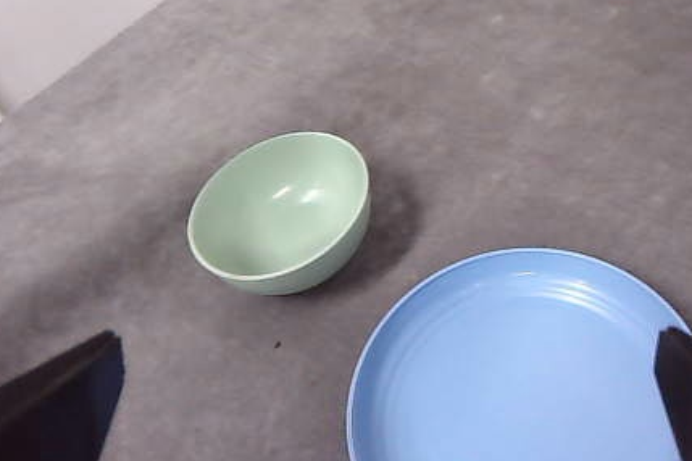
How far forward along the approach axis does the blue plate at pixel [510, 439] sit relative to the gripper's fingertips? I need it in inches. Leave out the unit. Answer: 8.7
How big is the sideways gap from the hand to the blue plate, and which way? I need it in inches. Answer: right 2.7
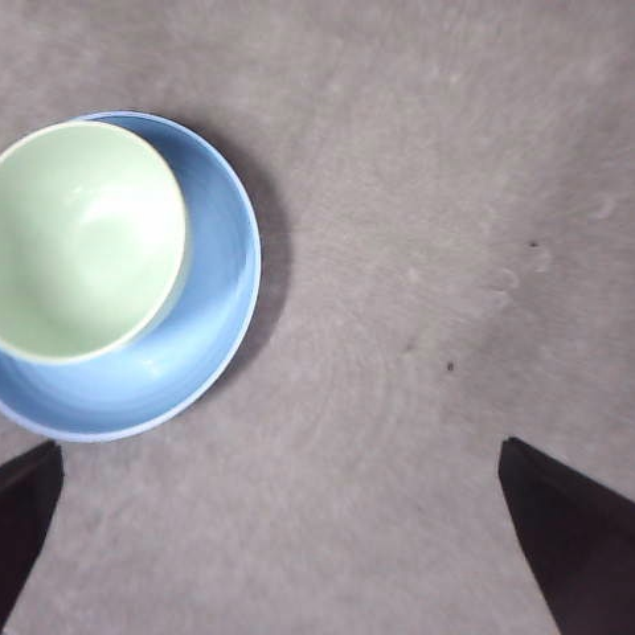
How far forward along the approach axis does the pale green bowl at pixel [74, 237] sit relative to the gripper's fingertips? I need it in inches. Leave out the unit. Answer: 10.2
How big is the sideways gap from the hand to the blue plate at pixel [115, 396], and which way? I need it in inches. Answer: left 3.9
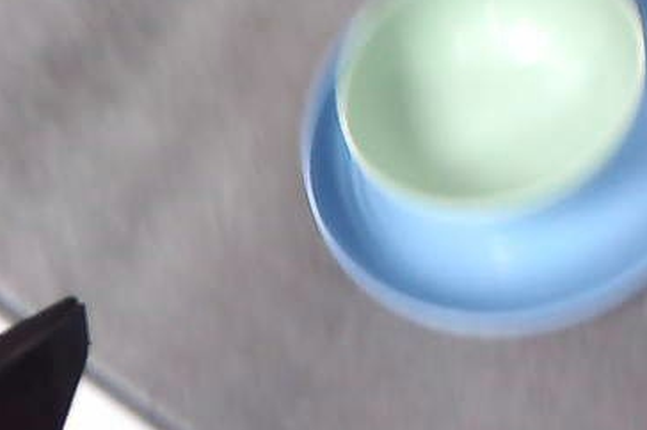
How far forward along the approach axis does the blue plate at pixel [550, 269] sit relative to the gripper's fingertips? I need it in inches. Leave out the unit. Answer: 8.0
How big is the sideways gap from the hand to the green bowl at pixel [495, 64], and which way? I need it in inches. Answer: right 2.2
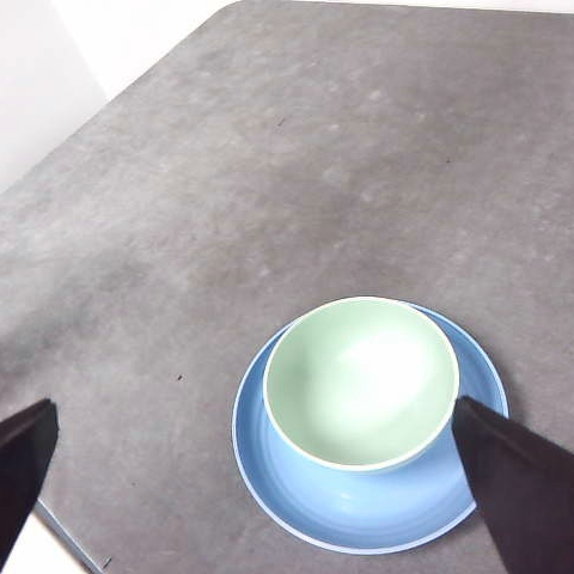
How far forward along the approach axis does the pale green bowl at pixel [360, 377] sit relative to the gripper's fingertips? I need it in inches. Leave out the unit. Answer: 10.7
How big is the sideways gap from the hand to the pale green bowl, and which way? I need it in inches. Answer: right 3.3
